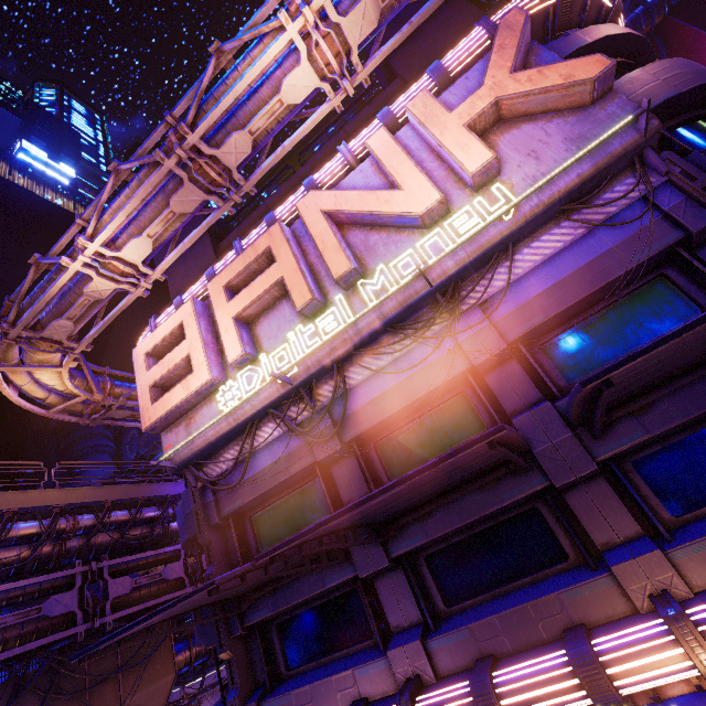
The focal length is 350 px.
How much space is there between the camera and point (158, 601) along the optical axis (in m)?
17.0

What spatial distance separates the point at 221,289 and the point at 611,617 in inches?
485

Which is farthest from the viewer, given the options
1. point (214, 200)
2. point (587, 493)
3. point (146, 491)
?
point (146, 491)

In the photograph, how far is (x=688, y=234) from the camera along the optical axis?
7.28m

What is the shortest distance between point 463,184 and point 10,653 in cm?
2119

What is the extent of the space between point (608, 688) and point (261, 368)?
9.64 m

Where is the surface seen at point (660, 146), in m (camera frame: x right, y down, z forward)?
(7.26, -4.89, 8.34)

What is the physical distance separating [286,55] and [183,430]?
11962mm

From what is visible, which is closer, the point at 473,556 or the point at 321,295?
the point at 473,556

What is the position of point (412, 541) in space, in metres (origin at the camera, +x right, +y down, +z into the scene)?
(1.39, 4.43, 8.31)

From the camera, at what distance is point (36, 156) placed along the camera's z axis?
69625 millimetres

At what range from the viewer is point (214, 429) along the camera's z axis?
10.9 m

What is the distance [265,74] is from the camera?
1023cm

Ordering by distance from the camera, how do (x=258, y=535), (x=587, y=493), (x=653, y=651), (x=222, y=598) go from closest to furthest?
(x=653, y=651)
(x=587, y=493)
(x=222, y=598)
(x=258, y=535)

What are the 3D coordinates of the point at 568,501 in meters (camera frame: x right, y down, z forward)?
(4.53, 3.12, 7.42)

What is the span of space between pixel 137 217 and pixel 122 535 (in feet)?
49.0

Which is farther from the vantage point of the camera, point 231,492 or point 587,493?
point 231,492

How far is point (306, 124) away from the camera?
11.3 metres

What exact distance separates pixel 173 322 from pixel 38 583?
12.2 metres

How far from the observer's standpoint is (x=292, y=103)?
10.7 metres

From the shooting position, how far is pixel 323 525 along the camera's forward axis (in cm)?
468

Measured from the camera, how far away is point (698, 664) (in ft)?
16.8

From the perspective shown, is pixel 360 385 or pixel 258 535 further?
pixel 258 535
